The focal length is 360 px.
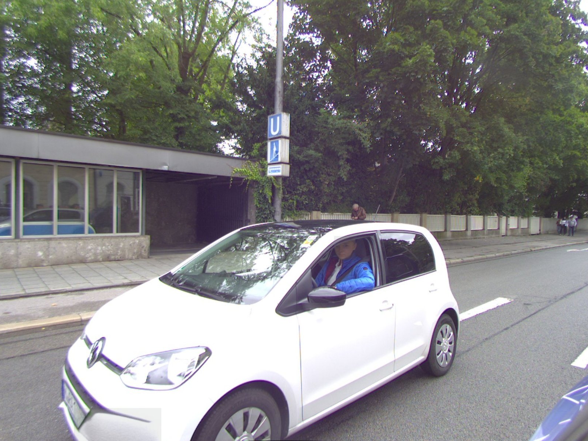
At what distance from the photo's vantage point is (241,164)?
1142 cm

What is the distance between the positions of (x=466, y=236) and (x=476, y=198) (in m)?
2.66

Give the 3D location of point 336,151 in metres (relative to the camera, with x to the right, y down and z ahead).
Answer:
(1.58, -2.49, 13.82)

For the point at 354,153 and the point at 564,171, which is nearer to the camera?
the point at 354,153

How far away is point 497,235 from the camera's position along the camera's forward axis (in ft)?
86.2

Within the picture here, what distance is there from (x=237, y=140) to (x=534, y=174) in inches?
1058

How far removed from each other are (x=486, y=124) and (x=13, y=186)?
15.8m

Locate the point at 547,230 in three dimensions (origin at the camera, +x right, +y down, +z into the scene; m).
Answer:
(23.55, 0.91, 34.75)

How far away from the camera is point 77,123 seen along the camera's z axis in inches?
455

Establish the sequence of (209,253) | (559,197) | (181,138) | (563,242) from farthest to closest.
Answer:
1. (559,197)
2. (563,242)
3. (181,138)
4. (209,253)

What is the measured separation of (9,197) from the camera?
8096mm

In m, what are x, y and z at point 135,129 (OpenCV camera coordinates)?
(-5.46, -3.03, 12.35)

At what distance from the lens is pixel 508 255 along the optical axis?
15403mm

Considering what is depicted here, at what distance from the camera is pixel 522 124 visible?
17.2 metres

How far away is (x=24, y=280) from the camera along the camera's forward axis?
22.9 feet

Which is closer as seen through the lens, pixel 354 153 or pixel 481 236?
pixel 354 153

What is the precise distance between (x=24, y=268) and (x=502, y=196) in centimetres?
2861

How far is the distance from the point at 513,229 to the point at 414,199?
1326 cm

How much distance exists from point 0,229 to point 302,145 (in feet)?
29.3

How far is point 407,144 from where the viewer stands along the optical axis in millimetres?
14603

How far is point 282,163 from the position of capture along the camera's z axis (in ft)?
41.7

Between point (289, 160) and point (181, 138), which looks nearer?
point (289, 160)

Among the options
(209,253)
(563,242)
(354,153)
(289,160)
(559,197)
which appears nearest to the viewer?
(209,253)
